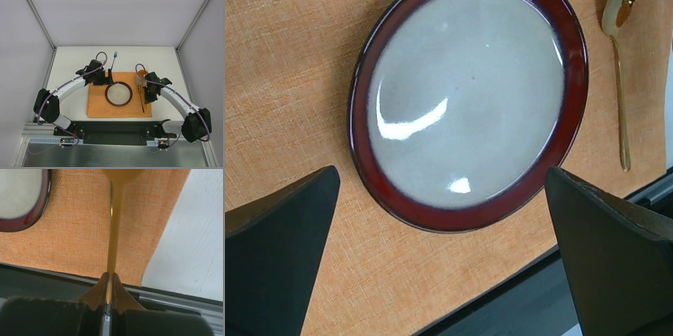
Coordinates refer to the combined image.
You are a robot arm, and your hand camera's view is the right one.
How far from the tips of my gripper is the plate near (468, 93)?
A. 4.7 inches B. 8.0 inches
A. 4.7 inches
